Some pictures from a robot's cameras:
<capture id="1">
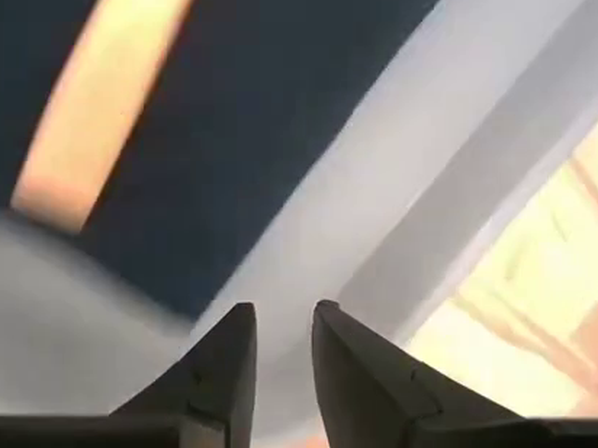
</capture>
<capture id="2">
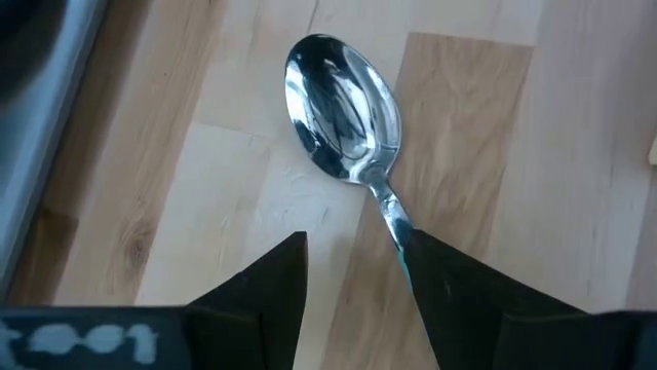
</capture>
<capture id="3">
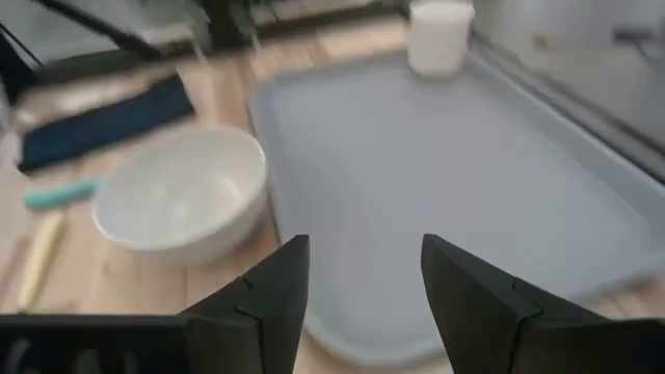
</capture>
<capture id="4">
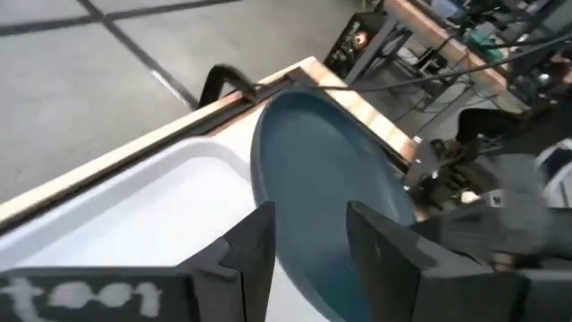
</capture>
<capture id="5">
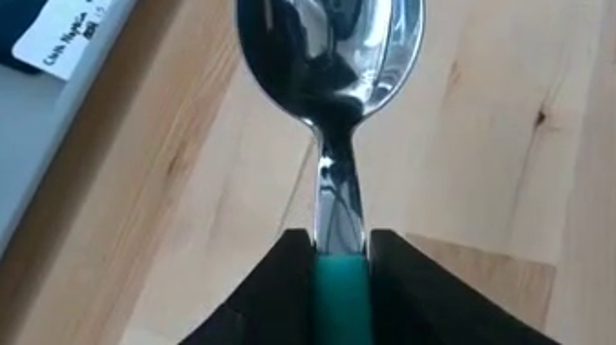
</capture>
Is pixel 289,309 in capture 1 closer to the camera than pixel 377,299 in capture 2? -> No.
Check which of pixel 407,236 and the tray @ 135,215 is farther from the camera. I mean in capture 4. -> tray @ 135,215
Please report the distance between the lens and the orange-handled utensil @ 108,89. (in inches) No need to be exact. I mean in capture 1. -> 4
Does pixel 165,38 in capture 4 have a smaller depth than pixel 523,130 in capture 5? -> No.
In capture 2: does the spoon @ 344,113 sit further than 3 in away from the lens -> Yes.
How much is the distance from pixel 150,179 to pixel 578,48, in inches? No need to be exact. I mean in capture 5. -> 7
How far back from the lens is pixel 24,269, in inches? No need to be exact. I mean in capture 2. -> 6
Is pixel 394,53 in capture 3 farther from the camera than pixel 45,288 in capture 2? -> Yes.
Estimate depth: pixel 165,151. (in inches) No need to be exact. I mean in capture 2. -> 6
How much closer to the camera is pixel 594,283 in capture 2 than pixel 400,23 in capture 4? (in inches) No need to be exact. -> 55
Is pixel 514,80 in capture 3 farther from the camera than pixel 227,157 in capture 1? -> Yes.
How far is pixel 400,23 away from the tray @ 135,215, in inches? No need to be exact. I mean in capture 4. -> 64
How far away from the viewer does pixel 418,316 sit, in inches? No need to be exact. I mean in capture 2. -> 5
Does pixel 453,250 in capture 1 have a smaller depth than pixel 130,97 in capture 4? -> Yes.
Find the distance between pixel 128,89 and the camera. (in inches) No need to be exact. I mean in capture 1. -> 4
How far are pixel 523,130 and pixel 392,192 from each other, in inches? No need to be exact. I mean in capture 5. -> 2
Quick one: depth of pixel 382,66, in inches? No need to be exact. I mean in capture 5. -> 4
